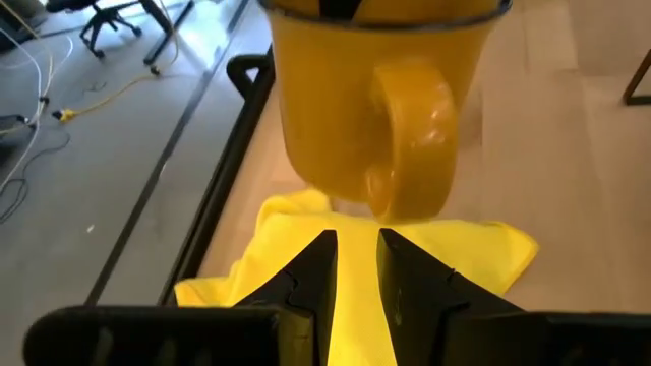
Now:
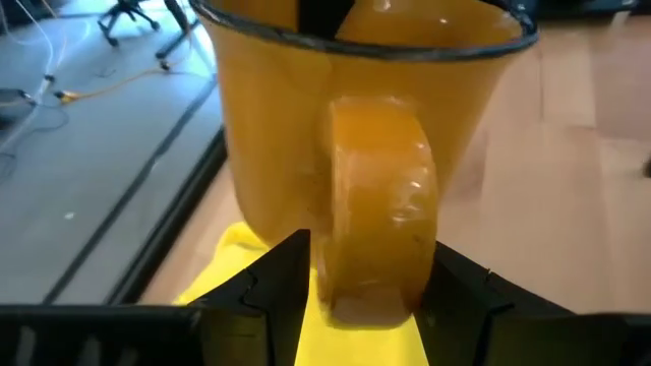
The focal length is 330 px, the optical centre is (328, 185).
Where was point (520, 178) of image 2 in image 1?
[514, 124]
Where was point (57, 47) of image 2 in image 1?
[44, 67]
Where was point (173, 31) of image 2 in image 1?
[156, 34]
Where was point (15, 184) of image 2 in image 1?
[33, 207]
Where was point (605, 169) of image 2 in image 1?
[589, 105]
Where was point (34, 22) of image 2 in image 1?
[17, 46]
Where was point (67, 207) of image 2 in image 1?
[86, 221]
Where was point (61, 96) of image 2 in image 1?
[59, 115]
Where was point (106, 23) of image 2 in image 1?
[88, 36]
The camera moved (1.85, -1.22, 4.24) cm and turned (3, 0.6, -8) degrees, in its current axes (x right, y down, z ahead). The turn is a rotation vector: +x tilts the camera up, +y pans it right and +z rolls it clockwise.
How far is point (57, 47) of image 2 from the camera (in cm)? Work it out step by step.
Match in image 1: (44, 67)
Lens distortion: small
Corrected for the turn = (44, 67) rotated by (-3, -0.6, 8) degrees = (62, 47)
Parallax in x = 62 - 57 = 5 px, too small to triangulate
Estimated depth ~ 338.1 cm
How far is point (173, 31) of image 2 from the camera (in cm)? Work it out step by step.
Match in image 1: (156, 34)
Lens distortion: small
Corrected for the turn = (156, 34) rotated by (-3, -0.6, 8) degrees = (177, 32)
Parallax in x = 177 - 173 = 4 px, too small to triangulate
Estimated depth ~ 295.6 cm
